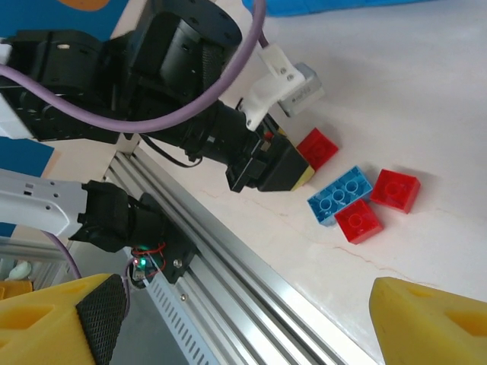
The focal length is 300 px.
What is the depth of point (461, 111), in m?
0.273
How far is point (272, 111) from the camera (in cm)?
43.1
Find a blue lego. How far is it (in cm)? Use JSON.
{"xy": [352, 186], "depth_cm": 30.2}
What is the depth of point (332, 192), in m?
0.314
